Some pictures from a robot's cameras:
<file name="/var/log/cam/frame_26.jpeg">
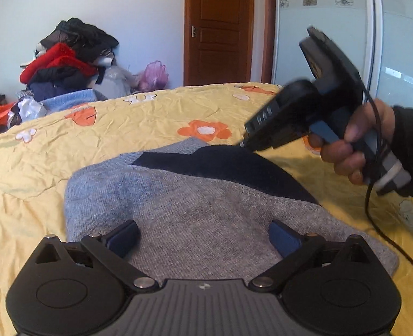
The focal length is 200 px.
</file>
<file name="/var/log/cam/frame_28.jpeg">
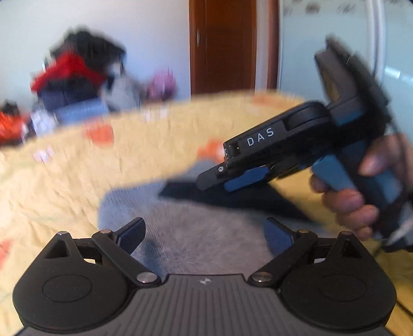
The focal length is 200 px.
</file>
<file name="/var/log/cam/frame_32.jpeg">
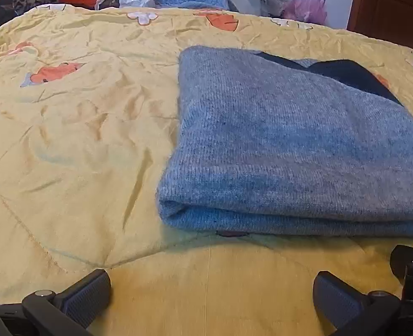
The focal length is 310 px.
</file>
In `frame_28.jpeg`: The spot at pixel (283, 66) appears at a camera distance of 124.1 centimeters.
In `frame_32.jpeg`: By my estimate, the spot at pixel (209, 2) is 91.1 centimeters from the camera.
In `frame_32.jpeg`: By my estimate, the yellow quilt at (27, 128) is 24.0 centimeters from the camera.
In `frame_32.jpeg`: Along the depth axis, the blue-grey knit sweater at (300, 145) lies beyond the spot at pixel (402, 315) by 12.2 centimeters.
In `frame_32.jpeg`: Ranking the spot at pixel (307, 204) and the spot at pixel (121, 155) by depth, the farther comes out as the spot at pixel (121, 155).
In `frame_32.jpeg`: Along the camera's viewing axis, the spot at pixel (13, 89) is 30.6 centimeters out.
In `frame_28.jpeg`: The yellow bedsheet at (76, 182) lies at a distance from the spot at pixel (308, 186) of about 37.5 centimeters.
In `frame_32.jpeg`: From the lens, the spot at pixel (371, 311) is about 7.6 centimeters away.
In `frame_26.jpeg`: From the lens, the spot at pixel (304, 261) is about 6.8 centimeters away.
